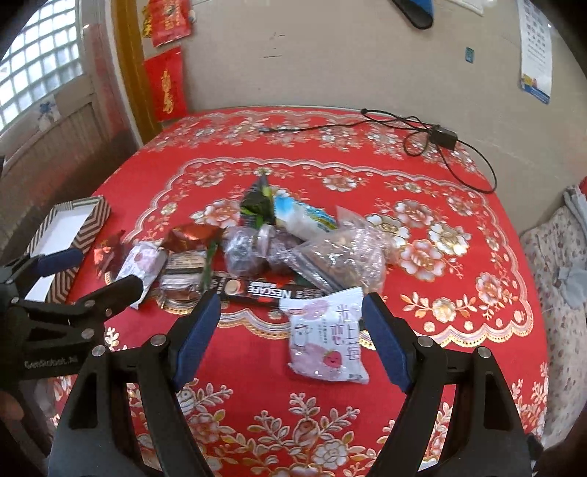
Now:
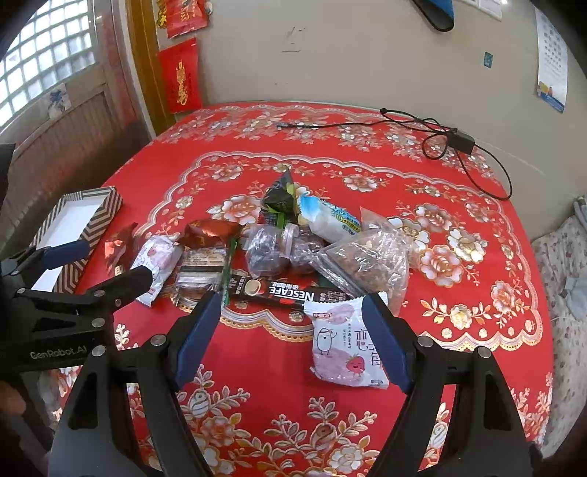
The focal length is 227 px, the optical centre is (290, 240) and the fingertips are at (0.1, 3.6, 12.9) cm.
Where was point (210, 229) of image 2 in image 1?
[192, 233]
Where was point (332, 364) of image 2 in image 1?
[309, 359]
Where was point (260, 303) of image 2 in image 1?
[240, 302]
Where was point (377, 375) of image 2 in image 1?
[355, 369]
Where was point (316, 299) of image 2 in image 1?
[293, 296]
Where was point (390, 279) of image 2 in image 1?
[364, 273]
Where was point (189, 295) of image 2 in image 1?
[173, 296]
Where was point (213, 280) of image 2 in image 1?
[194, 281]
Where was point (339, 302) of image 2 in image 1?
[314, 298]
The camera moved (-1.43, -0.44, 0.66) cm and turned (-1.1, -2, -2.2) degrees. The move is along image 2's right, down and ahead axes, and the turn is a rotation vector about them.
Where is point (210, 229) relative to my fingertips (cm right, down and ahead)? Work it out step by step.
Same point in image 1: (192, 233)
Lens distortion: small
With the camera's turn undone = (192, 233) rotated by (1.1, 2, 2.2) degrees = (202, 225)
Disparity in x = 202 - 210 = -8 px, too small to triangulate
Depth by eye ~ 21.2 cm
Right of the camera ~ -7.9 cm
Down from the camera ~ -1.0 cm
Offset = (right, down, depth) - fingertips = (-7.9, -1.0, 21.2) - (0.1, 3.6, 12.9) = (-8.0, -4.6, 8.3) cm
Would closing now pinch that exact spot? no
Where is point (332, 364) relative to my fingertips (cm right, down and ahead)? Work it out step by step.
Same point in image 1: (309, 359)
Lens distortion: too large to triangulate
Depth by eye ~ 14.1 cm
Right of the camera ~ 2.9 cm
Down from the camera ~ 8.8 cm
Offset = (right, down, depth) - fingertips = (2.9, 8.8, 14.1) - (0.1, 3.6, 12.9) = (2.8, 5.2, 1.2) cm
Would closing now pinch that exact spot? no
